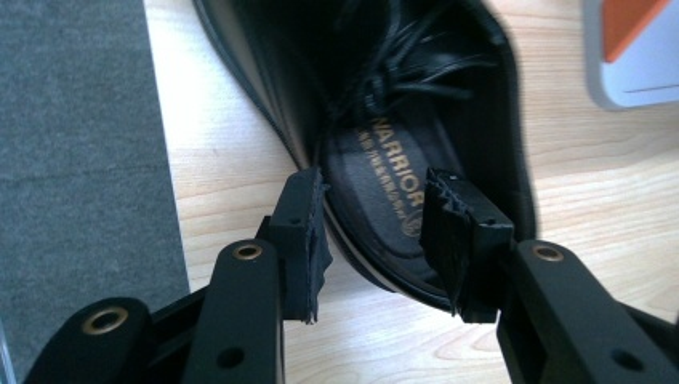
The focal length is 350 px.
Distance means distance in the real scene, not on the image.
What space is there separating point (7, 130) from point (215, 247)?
2.917 feet

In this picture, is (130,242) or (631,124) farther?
(130,242)

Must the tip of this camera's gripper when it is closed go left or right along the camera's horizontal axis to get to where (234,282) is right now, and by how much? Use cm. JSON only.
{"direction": "left", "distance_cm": 2.9}

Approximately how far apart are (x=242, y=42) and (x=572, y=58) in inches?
8.32

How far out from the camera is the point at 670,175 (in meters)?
0.255

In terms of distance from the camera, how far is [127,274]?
0.831 meters

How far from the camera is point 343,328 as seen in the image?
0.218 m

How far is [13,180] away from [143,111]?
0.321 m

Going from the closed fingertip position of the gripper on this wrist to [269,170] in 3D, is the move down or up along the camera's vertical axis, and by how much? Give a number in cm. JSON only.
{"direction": "up", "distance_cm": 2.0}

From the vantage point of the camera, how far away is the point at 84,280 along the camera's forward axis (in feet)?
2.688

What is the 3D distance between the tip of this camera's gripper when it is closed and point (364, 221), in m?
0.054

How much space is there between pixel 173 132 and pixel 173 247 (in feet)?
2.436

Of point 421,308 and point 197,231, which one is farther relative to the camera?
point 421,308

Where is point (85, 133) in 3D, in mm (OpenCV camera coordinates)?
(-583, -135, 791)

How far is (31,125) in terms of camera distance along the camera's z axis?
772 mm

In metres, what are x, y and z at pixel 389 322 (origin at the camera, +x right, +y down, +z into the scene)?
(0.032, 0.084, 0.223)

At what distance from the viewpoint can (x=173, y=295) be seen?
33.58 inches

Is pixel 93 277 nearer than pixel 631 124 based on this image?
No

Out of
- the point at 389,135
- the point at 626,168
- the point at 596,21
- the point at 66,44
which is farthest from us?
the point at 66,44

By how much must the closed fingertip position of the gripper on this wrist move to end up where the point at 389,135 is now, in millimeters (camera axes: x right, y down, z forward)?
(15, -35, 54)

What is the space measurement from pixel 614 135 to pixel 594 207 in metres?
0.052

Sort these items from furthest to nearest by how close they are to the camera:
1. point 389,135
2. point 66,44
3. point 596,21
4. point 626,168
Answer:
point 66,44 > point 626,168 > point 596,21 > point 389,135

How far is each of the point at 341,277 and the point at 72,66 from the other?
0.887 metres

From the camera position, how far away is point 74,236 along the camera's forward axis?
806mm

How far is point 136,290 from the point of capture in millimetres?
838

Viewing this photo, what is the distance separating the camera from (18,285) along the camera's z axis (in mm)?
798

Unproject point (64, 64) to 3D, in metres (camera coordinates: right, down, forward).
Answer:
(-0.614, -0.286, 0.771)
